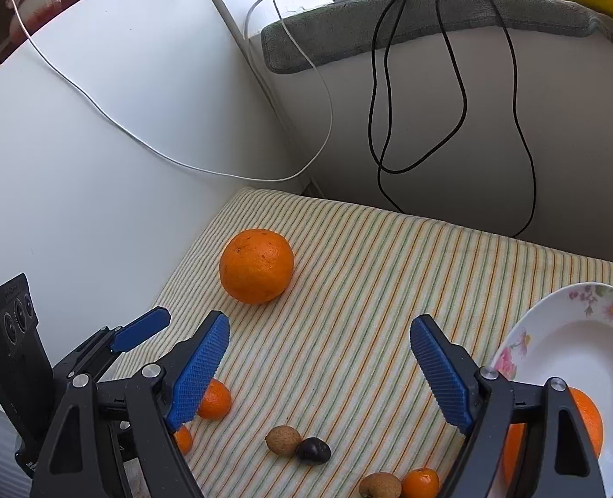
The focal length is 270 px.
Of the pair the surface at x=390, y=28 and the surface at x=407, y=409, the one farther out is the surface at x=390, y=28.
Looking through the camera, the surface at x=434, y=172 is about 34 cm away.
As the crow flies, the surface at x=324, y=241 to the surface at x=434, y=172 is 20 cm.
Relative to the camera, the surface at x=189, y=271 sits at a depth of 33 cm.
